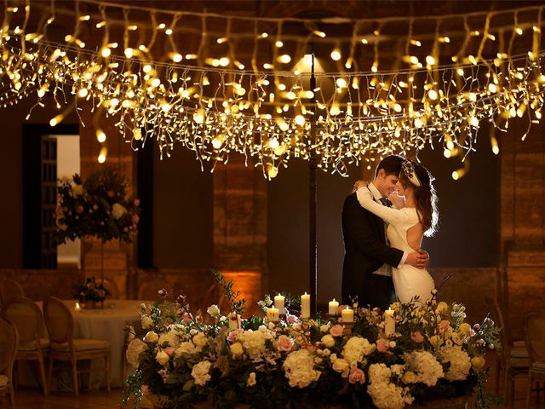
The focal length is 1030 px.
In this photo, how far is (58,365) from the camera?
9258 mm

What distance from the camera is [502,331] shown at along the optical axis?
343 inches

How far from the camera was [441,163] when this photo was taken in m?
13.5

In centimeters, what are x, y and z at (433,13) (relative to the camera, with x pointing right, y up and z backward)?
(197, 235, -1268)

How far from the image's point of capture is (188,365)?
189 inches

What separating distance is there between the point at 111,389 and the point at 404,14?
6.05 m

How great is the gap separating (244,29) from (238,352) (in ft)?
27.2

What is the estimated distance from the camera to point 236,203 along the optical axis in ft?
41.1

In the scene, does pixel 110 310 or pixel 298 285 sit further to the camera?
pixel 298 285

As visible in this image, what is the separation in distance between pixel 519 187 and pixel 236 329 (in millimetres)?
7900

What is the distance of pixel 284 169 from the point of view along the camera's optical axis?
46.1 feet

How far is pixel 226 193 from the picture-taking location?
41.1 feet

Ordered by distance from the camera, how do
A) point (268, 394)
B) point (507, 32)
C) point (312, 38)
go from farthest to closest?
point (507, 32), point (312, 38), point (268, 394)

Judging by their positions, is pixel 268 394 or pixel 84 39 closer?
pixel 268 394

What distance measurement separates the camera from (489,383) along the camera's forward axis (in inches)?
370

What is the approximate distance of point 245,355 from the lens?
4754 millimetres

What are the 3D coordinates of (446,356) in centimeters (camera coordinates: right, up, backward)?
(82, -71, -484)

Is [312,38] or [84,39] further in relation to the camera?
[84,39]

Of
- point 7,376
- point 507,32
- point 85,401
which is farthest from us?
point 507,32

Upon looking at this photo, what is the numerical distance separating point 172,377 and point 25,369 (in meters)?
4.88

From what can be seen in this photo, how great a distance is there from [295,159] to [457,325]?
895 cm

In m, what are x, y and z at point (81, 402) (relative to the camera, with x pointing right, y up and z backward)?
(-1.60, -1.66, -8.64)

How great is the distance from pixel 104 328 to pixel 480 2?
20.7 ft
